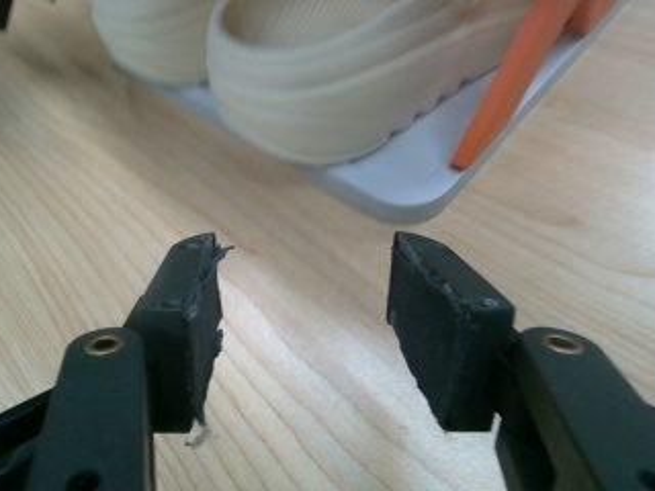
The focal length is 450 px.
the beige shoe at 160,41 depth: 21.9 centimeters
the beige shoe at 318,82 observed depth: 16.2 centimeters
